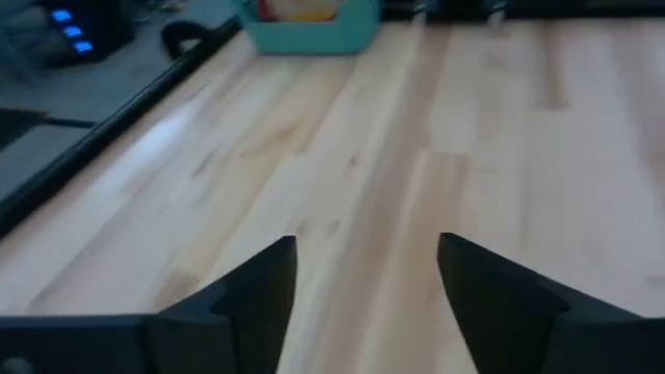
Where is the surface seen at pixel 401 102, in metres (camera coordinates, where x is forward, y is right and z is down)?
(0.394, 0.077, -0.104)

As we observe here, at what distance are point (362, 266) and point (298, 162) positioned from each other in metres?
0.140

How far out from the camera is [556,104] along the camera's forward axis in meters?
0.352

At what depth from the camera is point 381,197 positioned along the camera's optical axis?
0.299 meters

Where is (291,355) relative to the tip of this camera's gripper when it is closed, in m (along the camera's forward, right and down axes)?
(0.108, -0.039, 0.088)

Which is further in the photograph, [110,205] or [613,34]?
[613,34]

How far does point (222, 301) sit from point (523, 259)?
0.236 metres

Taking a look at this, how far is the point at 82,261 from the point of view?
300mm

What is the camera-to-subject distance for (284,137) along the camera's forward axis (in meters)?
0.381

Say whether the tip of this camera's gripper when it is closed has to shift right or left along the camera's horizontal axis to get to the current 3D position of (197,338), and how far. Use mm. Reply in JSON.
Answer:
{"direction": "left", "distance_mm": 29}

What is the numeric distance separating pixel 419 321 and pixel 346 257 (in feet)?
0.235

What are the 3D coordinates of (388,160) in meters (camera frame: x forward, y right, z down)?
(0.330, 0.051, -0.030)

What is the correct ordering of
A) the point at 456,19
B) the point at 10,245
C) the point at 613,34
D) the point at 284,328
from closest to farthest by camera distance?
the point at 284,328 < the point at 10,245 < the point at 613,34 < the point at 456,19

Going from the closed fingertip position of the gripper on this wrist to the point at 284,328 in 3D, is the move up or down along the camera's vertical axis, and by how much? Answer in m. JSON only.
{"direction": "down", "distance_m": 0.018}

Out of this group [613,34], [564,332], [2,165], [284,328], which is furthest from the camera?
[2,165]

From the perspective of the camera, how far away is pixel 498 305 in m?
0.073

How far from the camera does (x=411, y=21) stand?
543 millimetres

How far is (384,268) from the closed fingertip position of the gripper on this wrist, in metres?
0.149

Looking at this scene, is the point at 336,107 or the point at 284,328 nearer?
the point at 284,328

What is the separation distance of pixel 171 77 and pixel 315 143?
0.290m

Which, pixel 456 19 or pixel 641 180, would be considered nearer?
pixel 641 180

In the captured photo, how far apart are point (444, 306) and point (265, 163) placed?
224mm

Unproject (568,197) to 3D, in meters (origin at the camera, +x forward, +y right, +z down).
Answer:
(0.270, 0.189, 0.006)

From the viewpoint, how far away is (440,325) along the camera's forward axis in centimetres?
21.7

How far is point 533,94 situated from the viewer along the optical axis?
368 millimetres

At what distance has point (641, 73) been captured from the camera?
1.203 feet

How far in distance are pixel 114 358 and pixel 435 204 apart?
27.1cm
